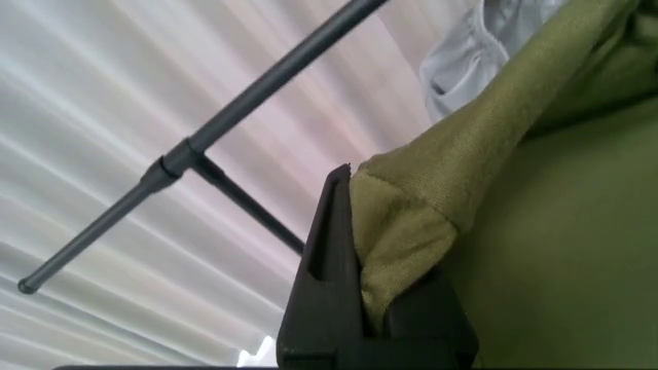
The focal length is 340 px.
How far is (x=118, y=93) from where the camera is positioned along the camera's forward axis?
2.920 ft

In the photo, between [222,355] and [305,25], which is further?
[222,355]

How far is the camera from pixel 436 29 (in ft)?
3.13

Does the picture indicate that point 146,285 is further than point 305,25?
Yes

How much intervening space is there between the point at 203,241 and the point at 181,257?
10.6 centimetres

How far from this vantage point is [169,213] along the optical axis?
112.2 centimetres

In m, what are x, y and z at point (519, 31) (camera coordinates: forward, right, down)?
(0.436, 0.259, -0.207)

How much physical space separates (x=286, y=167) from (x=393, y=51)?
49.3 cm

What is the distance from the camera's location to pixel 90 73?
0.85m

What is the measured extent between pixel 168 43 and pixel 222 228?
2.054 feet

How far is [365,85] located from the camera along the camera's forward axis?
1020mm

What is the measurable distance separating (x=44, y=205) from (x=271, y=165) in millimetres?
712

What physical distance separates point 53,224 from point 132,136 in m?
0.43

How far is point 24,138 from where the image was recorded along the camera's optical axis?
919 mm

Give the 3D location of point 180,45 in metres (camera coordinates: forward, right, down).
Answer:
(0.851, -0.372, -0.363)

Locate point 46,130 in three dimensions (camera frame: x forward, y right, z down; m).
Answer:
(0.916, -0.773, -0.157)

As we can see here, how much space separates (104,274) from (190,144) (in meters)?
1.07

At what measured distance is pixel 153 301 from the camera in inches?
51.33

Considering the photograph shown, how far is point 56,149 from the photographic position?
0.95 metres

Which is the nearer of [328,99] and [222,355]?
[328,99]

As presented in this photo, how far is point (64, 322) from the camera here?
49.64 inches
